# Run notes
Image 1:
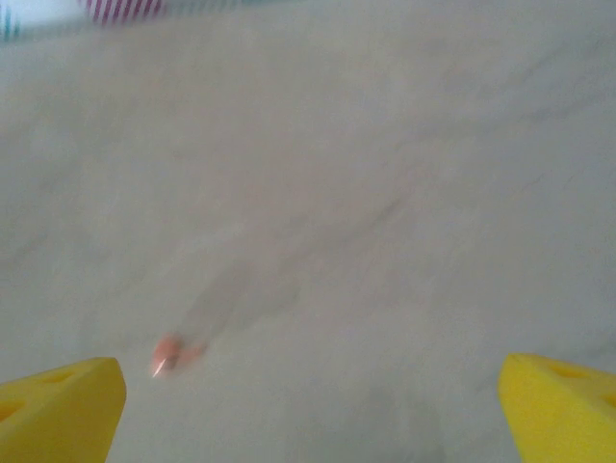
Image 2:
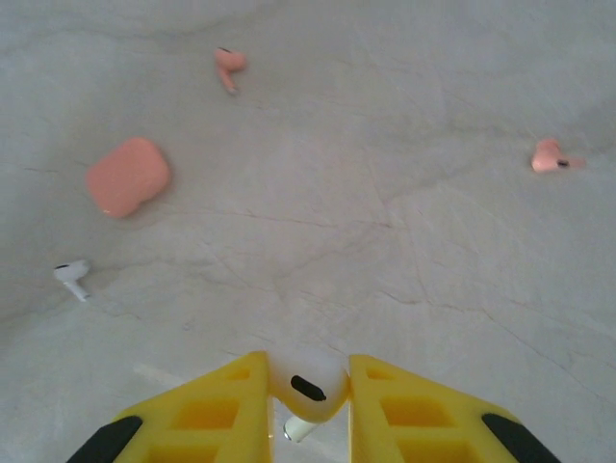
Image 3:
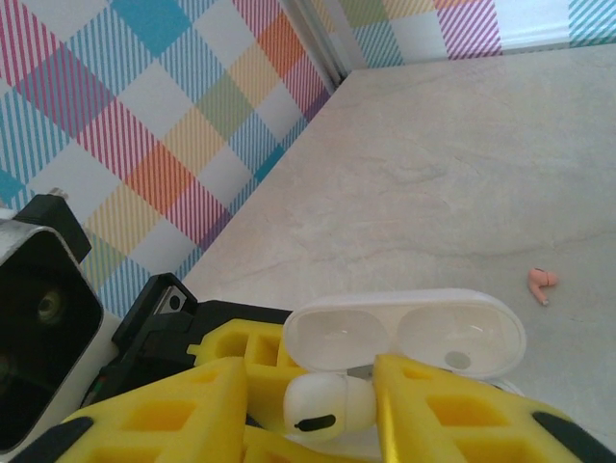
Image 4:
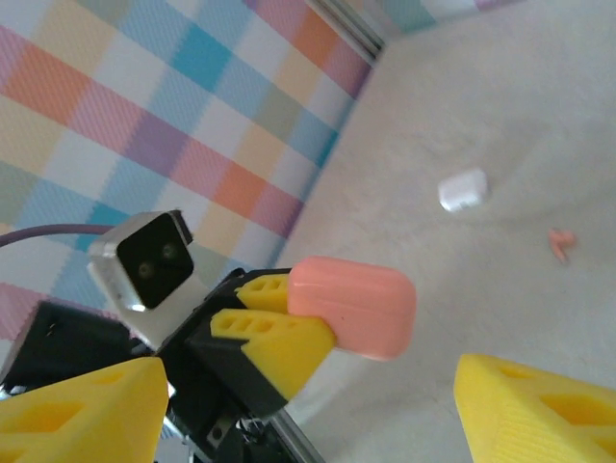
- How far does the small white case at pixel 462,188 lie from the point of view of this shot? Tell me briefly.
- The depth is 467 millimetres.
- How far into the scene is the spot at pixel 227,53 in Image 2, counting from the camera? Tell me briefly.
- Looks like 275 millimetres.
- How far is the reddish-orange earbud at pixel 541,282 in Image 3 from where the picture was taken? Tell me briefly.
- 329 millimetres.
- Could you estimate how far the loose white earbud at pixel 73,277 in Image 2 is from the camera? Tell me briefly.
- The depth is 286 millimetres.
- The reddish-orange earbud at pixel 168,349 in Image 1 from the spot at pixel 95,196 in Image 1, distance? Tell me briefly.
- roughly 150 millimetres
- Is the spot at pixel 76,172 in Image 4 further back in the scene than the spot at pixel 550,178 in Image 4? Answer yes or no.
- Yes
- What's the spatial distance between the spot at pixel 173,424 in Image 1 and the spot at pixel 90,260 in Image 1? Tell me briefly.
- Somewhere around 140 millimetres.
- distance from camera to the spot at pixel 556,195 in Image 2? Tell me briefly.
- It's about 249 millimetres away.
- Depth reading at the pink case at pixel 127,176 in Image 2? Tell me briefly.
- It's 270 millimetres away.
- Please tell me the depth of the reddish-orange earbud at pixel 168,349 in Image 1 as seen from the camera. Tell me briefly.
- Maybe 249 millimetres.
